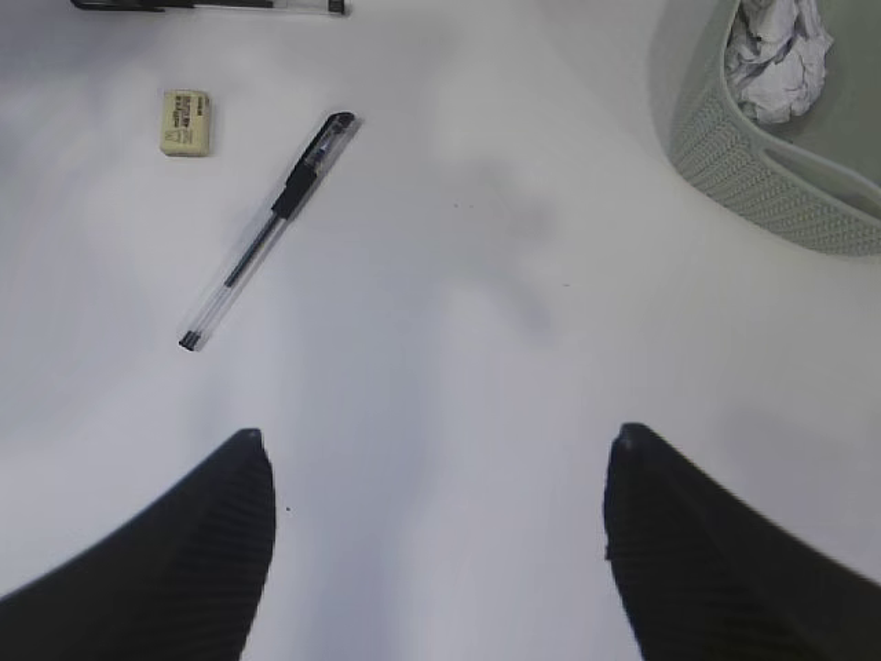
Operator: Determine the lateral and vertical displacement of the end effector required to align it with the waste paper located at (779, 37) in the gripper's own frame.
Robot: 176 mm to the right, 54 mm up
Operator: if the hand moves 500 mm straight ahead, does it still fall short of the waste paper located at (779, 37)
Robot: no
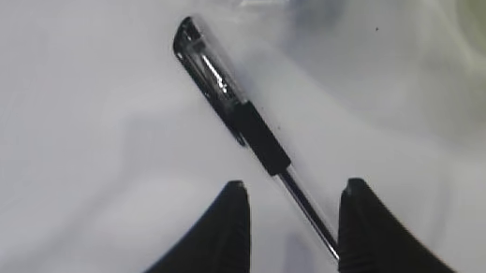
Operator: if the hand moves 40 mm straight ahead, does it still fall short of the pen located at (242, 122)
Robot: yes
